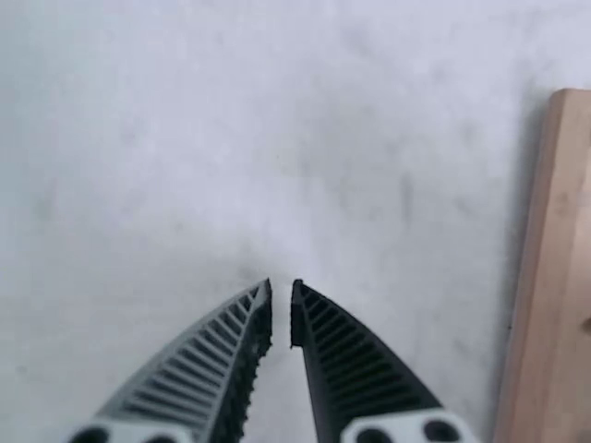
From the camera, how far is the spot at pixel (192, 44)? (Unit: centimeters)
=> roughly 12.9 centimeters
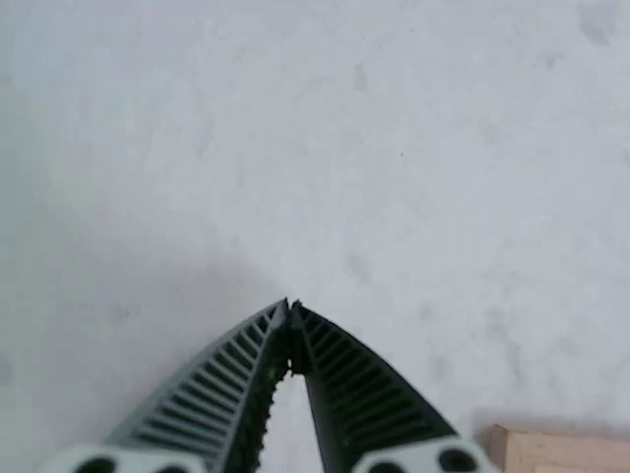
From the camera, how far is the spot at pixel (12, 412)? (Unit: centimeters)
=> roughly 12.9 centimeters
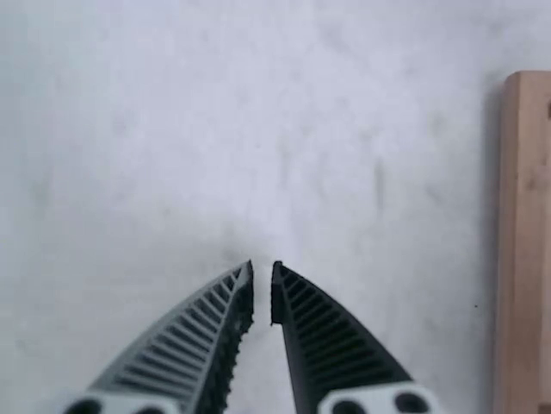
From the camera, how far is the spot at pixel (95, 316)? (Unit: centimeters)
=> roughly 13.3 centimeters
